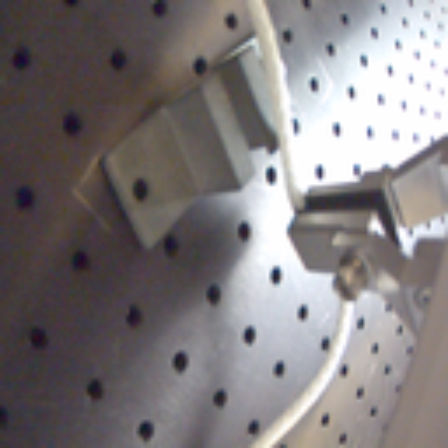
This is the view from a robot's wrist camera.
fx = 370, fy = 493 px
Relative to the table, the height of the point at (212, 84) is 0.029 m.
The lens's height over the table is 0.123 m.
